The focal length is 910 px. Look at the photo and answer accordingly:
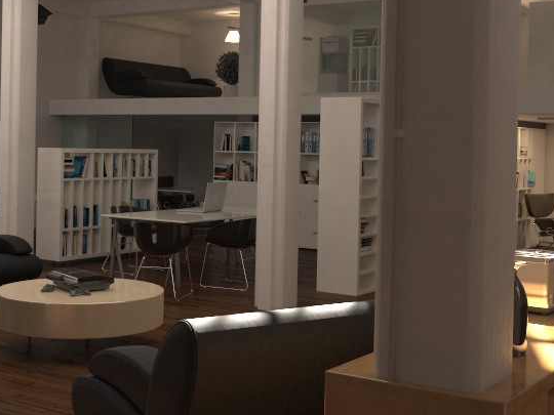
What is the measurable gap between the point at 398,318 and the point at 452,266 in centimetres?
29

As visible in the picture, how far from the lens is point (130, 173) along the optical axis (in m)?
15.7

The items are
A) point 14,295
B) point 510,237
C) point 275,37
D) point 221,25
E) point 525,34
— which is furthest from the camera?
point 221,25

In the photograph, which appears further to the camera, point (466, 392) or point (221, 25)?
point (221, 25)

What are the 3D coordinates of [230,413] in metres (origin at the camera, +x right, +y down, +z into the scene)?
(-0.24, 1.05, 4.73)

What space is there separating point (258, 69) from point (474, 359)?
16.1 meters

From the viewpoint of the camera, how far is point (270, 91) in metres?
11.0

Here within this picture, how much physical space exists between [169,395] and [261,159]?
264 inches

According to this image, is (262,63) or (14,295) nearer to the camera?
(14,295)

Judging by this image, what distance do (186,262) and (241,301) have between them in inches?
152

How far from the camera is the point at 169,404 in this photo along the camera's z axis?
463cm

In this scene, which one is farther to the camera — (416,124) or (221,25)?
(221,25)

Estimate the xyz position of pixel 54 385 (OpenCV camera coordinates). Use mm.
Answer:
(-1825, 1462, 7516)

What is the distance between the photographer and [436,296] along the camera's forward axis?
128 inches

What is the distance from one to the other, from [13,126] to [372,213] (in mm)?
5537

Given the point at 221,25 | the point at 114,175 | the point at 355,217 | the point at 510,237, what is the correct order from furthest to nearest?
1. the point at 221,25
2. the point at 114,175
3. the point at 355,217
4. the point at 510,237

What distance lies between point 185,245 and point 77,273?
3211 millimetres

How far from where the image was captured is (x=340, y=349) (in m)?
5.02

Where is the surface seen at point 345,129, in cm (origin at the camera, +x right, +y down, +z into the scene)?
(93, -107, 1245)

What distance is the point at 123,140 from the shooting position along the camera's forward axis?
2020cm

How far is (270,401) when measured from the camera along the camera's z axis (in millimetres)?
4852

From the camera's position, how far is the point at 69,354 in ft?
27.7

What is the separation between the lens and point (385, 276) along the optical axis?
335cm
